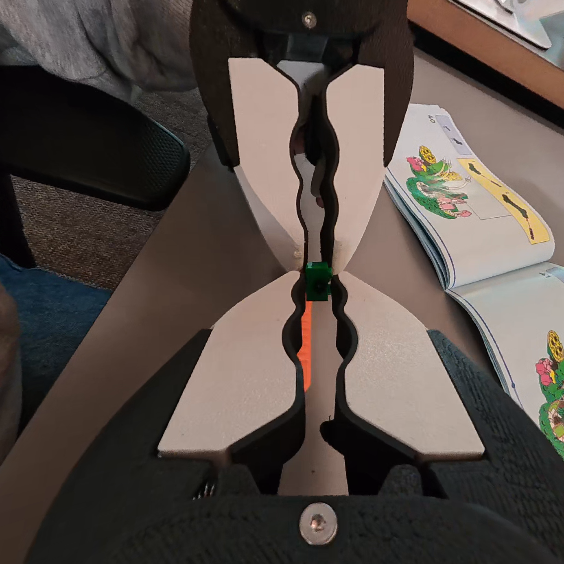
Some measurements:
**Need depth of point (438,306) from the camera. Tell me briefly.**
In this image, the depth of point (438,306) is roughly 214 mm.

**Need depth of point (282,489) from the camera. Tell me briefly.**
In this image, the depth of point (282,489) is roughly 144 mm.

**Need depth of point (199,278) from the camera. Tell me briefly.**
In this image, the depth of point (199,278) is roughly 186 mm.

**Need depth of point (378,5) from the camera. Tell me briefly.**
In this image, the depth of point (378,5) is roughly 135 mm.

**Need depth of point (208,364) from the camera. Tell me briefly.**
In this image, the depth of point (208,364) is roughly 85 mm.

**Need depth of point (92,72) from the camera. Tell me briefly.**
In this image, the depth of point (92,72) is roughly 235 mm.

